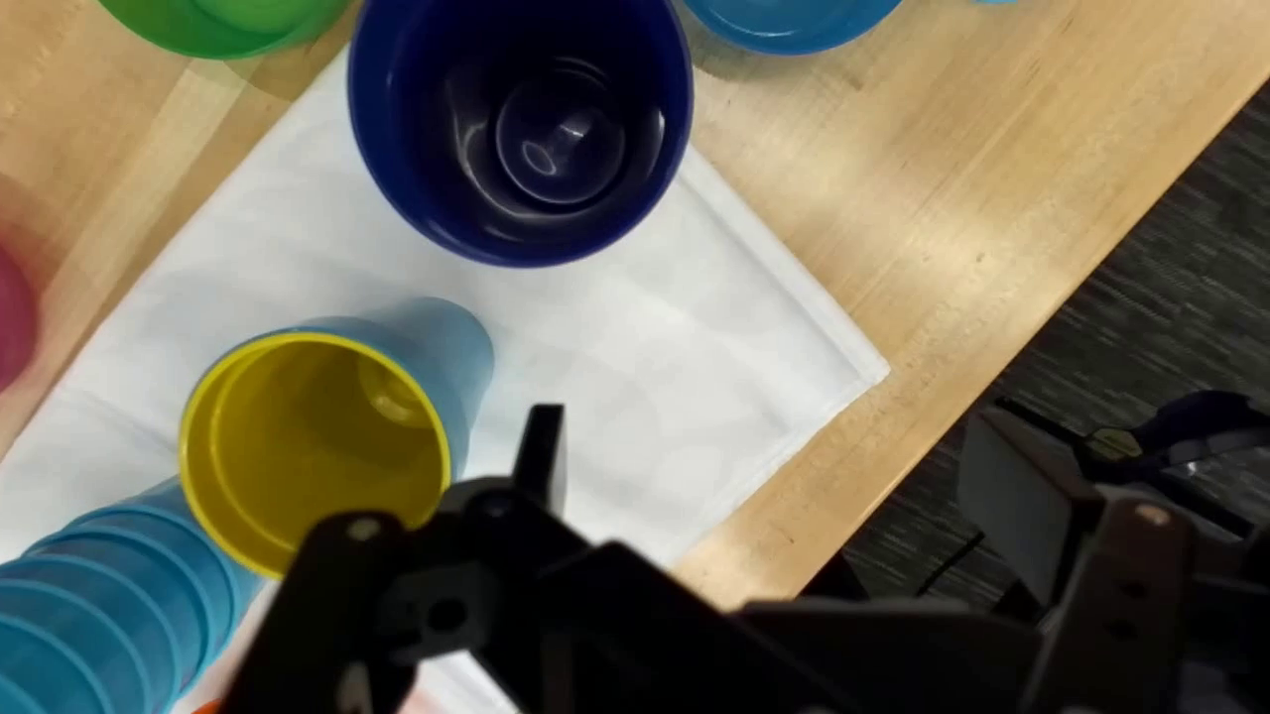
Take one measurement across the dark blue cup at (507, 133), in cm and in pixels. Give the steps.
Physical size ≈ 8.6 cm
Opposite edges: (355, 133), (689, 133)
Size in the image = 689 − 355 = 334 px
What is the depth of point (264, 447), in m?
0.27
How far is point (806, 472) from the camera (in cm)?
40.4
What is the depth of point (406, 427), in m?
0.35
